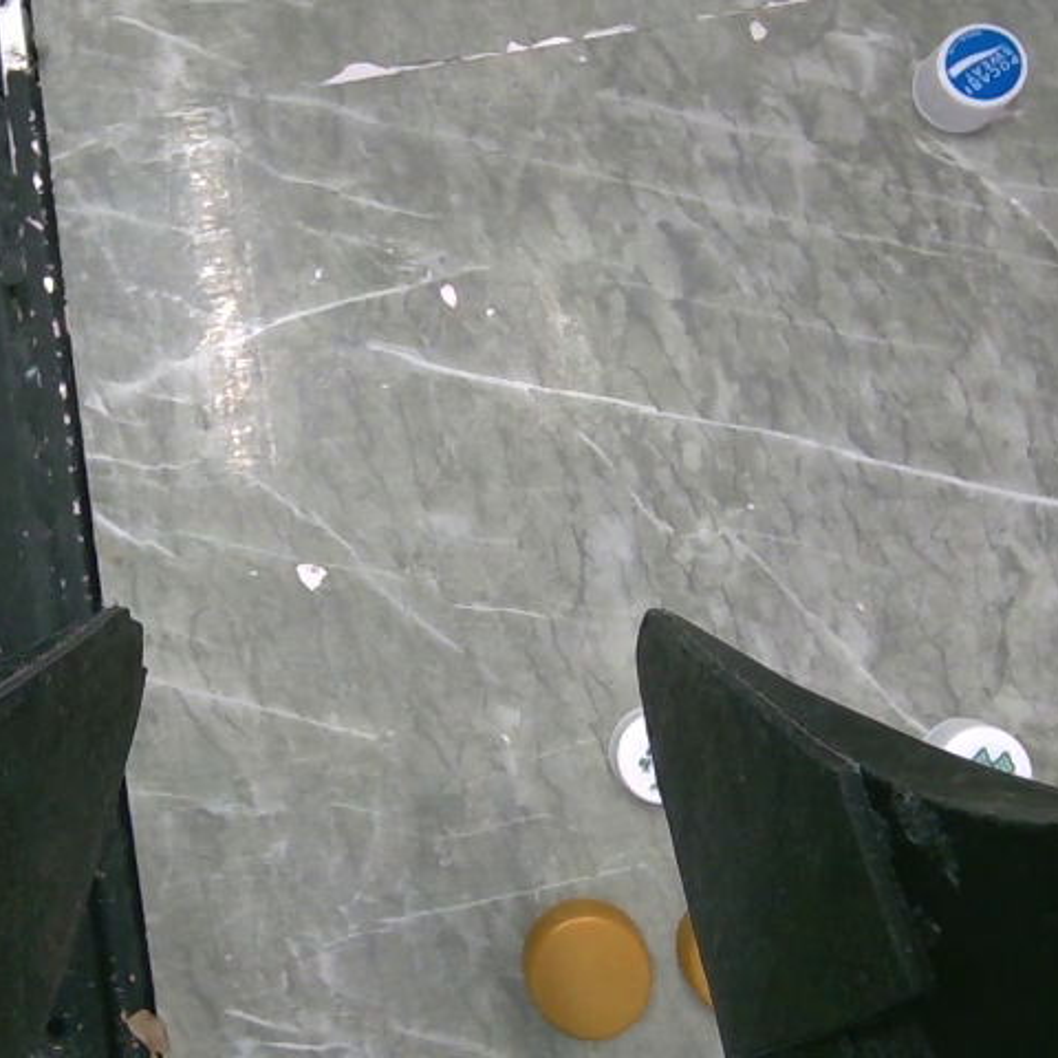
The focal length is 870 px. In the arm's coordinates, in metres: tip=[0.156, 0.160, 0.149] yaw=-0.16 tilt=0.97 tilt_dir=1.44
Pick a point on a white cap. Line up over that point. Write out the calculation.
White cap: at (966, 82)
Where the gripper would land: (424, 619)
Offset right in the picture ≈ 0.178 m
Offset up in the picture ≈ 0.175 m
Picture right, in the arm's axes = (cos(yaw), sin(yaw)) = (cos(-0.16), sin(-0.16)) = (0.987, -0.159)
Picture up, in the arm's axes = (-sin(yaw), cos(yaw)) = (0.159, 0.987)
Move = offset right × picture right + offset up × picture up = 0.178 × (0.987, -0.159) + 0.175 × (0.159, 0.987) = (0.204, 0.144) m
Target = tip + move = (0.156, 0.160) + (0.204, 0.144) = (0.360, 0.304) m
Length of the move = √(0.204² + 0.144²) = 0.250 m
Lined up to begin with (within 0.02 m)? 0.250 ≥ 0.02, so no
